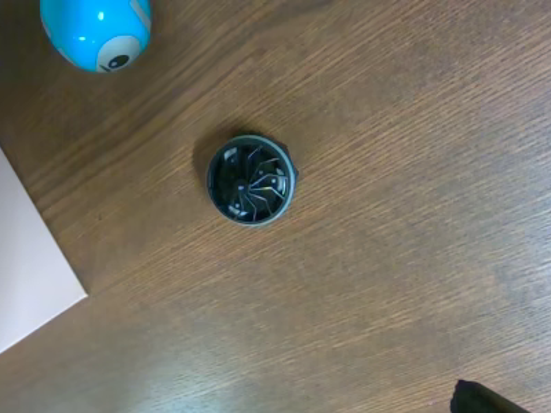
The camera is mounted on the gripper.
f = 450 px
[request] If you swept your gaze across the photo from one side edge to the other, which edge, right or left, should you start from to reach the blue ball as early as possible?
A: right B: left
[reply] B: left
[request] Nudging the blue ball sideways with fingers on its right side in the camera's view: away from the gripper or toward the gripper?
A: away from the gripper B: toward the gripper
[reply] A: away from the gripper
